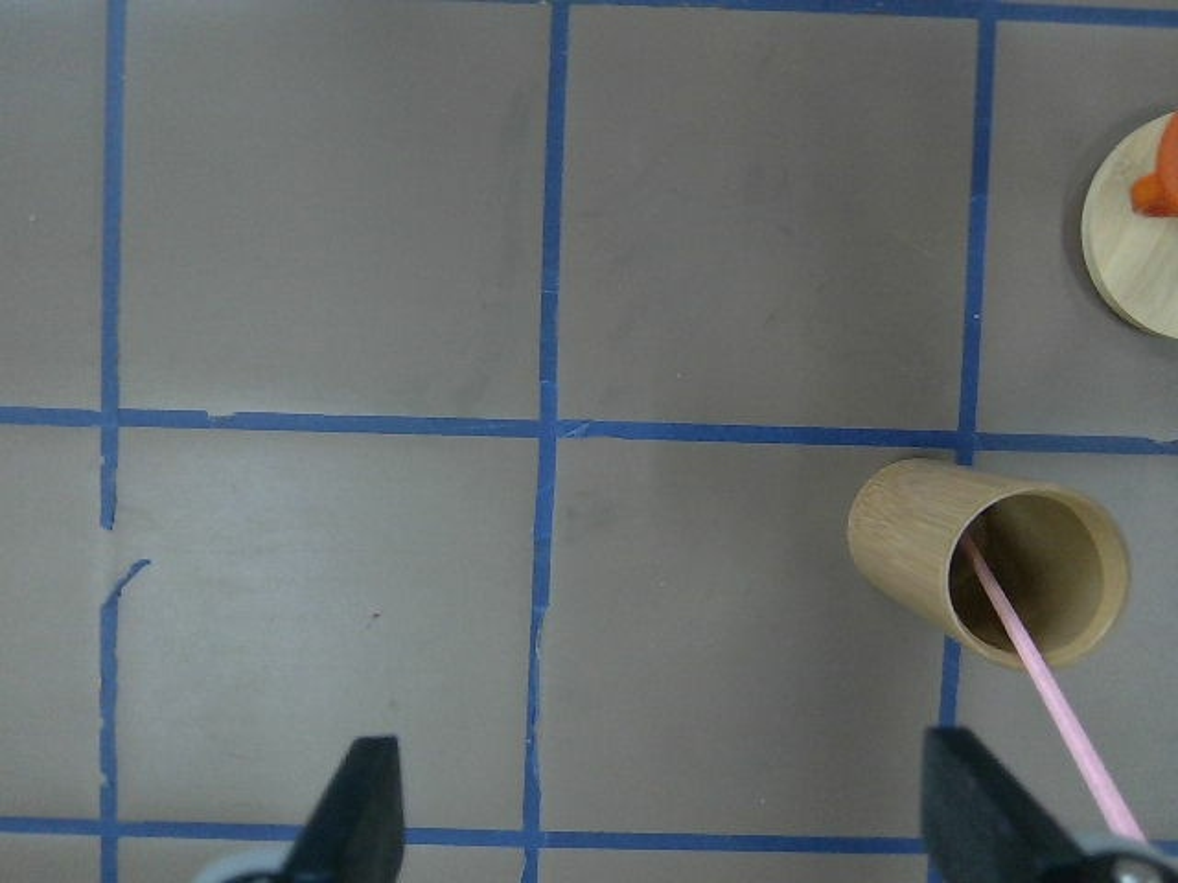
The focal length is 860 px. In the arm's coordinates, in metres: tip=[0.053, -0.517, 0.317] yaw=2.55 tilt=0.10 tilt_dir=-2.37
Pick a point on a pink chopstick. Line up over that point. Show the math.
Pink chopstick: at (1046, 688)
Where the gripper would land: (605, 537)
Offset right in the image: about 0.175 m
Offset up in the image: about -0.050 m
Image right, in the arm's axes = (cos(yaw), sin(yaw)) = (cos(2.55), sin(2.55)) = (-0.830, 0.558)
Image up, in the arm's axes = (-sin(yaw), cos(yaw)) = (-0.558, -0.830)
Move = offset right * image right + offset up * image up = 0.175 * (-0.830, 0.558) + (-0.050) * (-0.558, -0.830) = (-0.117, 0.139) m
Target = tip + move = (0.053, -0.517) + (-0.117, 0.139) = (-0.064, -0.378) m
Distance to move = sqrt((-0.117)^2 + 0.139^2) = 0.182 m
Lined up already (within 0.02 m)? 0.182 >= 0.02, so no
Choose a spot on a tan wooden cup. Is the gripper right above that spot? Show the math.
Tan wooden cup: at (985, 573)
Where the gripper would land: (605, 537)
Offset right in the image: about 0.177 m
Offset up in the image: about -0.011 m
Image right, in the arm's axes = (cos(yaw), sin(yaw)) = (cos(2.55), sin(2.55)) = (-0.830, 0.558)
Image up, in the arm's axes = (-sin(yaw), cos(yaw)) = (-0.558, -0.830)
Move = offset right * image right + offset up * image up = 0.177 * (-0.830, 0.558) + (-0.011) * (-0.558, -0.830) = (-0.141, 0.108) m
Target = tip + move = (0.053, -0.517) + (-0.141, 0.108) = (-0.088, -0.409) m
Distance to move = sqrt((-0.141)^2 + 0.108^2) = 0.178 m
Lined up (within 0.02 m)? 0.178 >= 0.02, so no
